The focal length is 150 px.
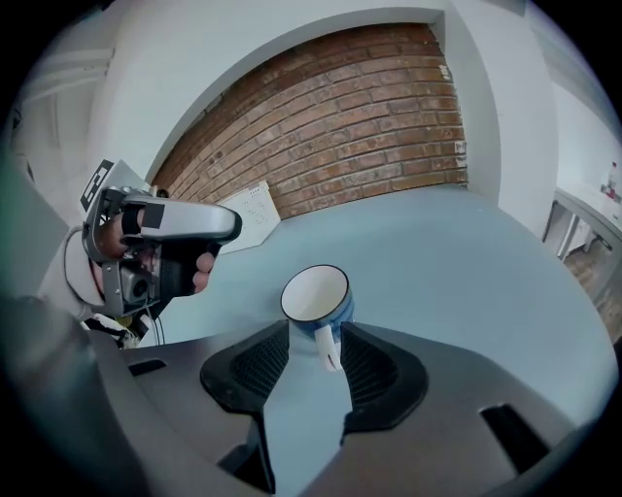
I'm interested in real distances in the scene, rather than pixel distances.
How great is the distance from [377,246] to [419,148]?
464 mm

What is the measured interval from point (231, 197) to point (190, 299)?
15.59 inches

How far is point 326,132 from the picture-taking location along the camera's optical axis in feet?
1.533

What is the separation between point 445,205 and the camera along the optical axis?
0.353m

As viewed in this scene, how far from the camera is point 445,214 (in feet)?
1.062

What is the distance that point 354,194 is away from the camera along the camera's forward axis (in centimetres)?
59.0

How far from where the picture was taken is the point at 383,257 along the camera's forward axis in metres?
0.293

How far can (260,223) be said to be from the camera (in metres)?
0.580

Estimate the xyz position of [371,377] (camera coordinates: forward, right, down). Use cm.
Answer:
(6.0, 3.2, 6.7)

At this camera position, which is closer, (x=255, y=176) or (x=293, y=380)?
(x=293, y=380)

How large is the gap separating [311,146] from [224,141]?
1.396 ft

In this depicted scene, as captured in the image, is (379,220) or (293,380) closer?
(293,380)

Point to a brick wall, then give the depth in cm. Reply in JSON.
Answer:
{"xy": [369, 127], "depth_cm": 42.2}

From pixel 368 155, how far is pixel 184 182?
1.066 meters

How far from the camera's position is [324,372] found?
0.166m

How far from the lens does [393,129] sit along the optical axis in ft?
1.325

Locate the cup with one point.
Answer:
(316, 296)

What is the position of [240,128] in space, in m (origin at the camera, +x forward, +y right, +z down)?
(0.500, -0.314, -0.544)

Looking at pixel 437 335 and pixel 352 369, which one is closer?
pixel 352 369
